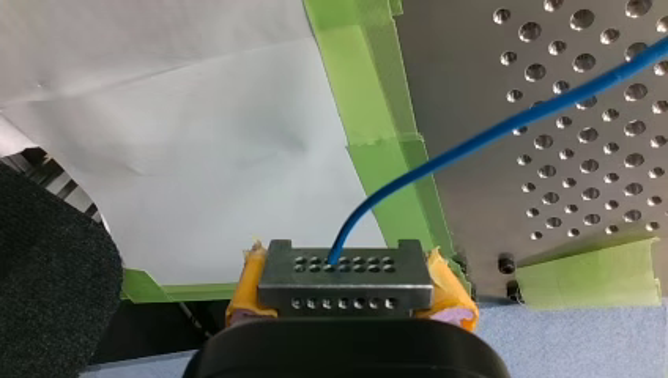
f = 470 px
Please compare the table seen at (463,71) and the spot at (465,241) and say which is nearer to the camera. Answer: The table seen at (463,71).
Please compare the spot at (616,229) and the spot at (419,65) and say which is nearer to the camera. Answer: The spot at (419,65).
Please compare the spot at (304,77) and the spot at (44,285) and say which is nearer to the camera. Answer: The spot at (304,77).
